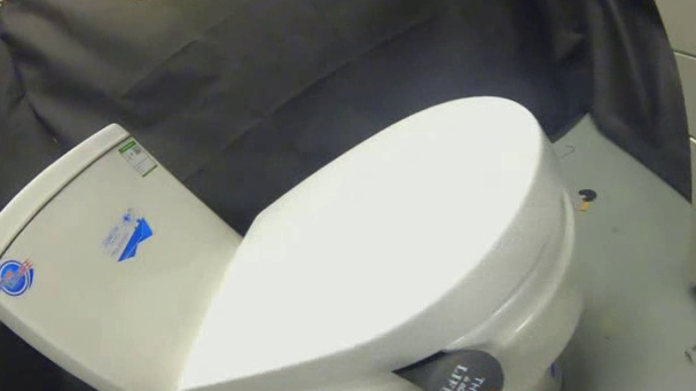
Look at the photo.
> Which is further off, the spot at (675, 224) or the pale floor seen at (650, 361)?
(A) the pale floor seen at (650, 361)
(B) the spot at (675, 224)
(B)
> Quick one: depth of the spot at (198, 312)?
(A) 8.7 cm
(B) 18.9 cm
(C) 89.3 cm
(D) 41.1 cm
(D)
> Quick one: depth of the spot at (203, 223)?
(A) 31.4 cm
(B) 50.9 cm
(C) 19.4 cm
(B)
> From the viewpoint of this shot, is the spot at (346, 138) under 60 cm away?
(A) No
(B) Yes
(A)
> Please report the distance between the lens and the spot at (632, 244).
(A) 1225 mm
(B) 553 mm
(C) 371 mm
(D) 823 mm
(B)
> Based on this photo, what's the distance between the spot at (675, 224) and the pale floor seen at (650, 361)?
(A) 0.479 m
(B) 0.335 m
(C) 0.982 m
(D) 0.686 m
(B)
